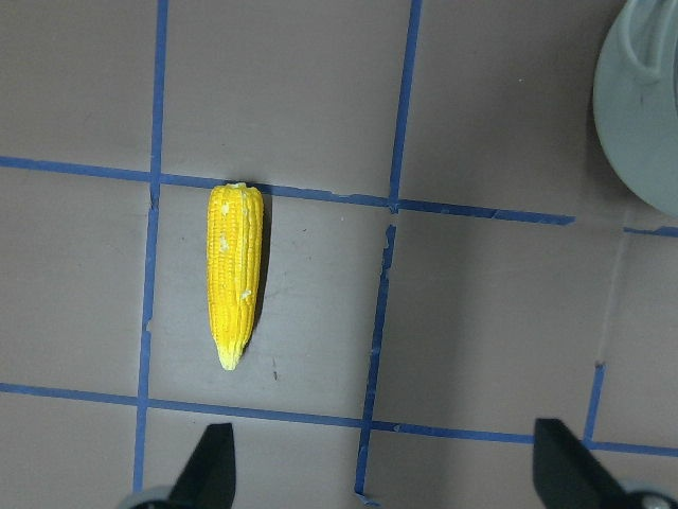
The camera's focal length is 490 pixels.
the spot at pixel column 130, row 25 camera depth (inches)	18
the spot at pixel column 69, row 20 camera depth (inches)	18
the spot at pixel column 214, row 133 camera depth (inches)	19
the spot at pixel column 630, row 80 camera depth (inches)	16
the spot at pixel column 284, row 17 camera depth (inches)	18
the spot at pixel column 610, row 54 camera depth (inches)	17
